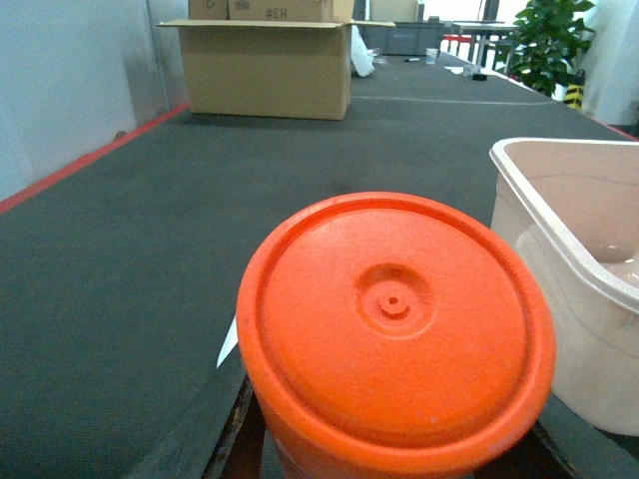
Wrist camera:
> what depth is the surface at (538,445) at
6.4 cm
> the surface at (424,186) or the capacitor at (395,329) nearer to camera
the capacitor at (395,329)
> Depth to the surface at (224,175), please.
79.0 cm
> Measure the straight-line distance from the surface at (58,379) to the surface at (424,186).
63.3 cm
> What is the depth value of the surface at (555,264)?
30.4 cm
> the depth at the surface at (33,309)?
43.6 cm
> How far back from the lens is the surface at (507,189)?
40.7 cm
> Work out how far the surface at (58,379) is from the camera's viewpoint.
35.8 cm
